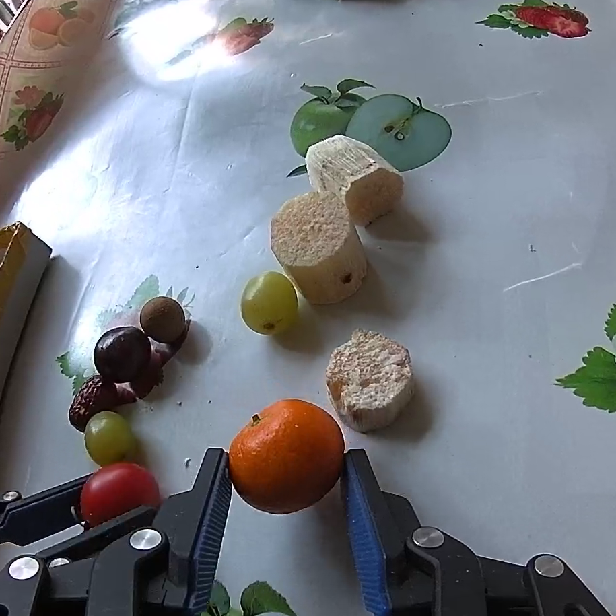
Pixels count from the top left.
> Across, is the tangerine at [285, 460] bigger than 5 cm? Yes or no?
no
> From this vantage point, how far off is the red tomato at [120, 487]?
14.5 cm
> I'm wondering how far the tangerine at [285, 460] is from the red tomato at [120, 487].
7.6 cm
